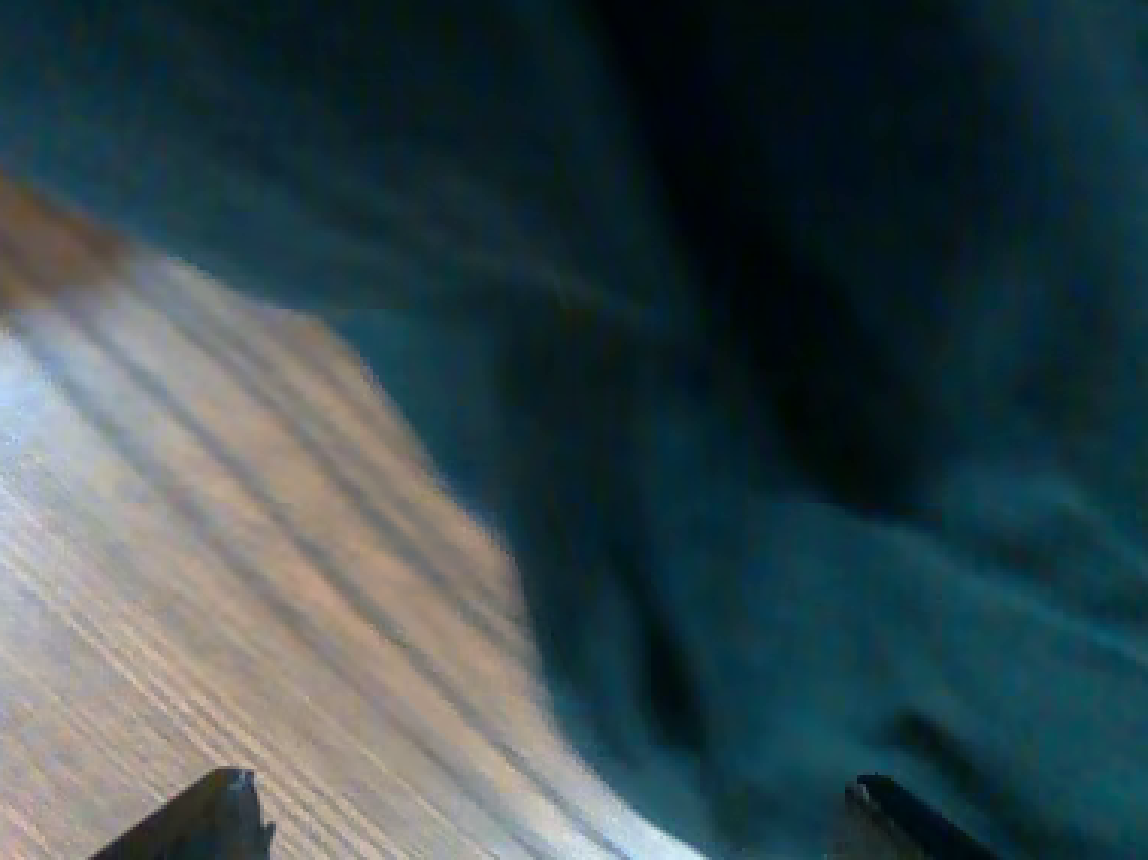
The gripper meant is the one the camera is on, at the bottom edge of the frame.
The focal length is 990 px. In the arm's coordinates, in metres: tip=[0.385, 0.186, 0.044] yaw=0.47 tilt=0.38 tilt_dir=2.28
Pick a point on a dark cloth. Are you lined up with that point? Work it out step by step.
Dark cloth: at (913, 267)
Where the gripper would land: (579, 678)
Error right in the picture ~ 0.046 m
Error up in the picture ~ 0.061 m
Picture right, in the arm's axes = (cos(yaw), sin(yaw)) = (cos(0.47), sin(0.47)) = (0.892, 0.453)
Picture up, in the arm's axes = (-sin(yaw), cos(yaw)) = (-0.453, 0.892)
Move = error right * picture right + error up * picture up = 0.046 * (0.892, 0.453) + 0.061 * (-0.453, 0.892) = (0.013, 0.075) m
Goal = tip + move = (0.385, 0.186) + (0.013, 0.075) = (0.398, 0.261) m
Length of the move = sqrt(0.013**2 + 0.075**2) = 0.076 m
Lined up (within 0.02 m)? 0.076 >= 0.02, so no
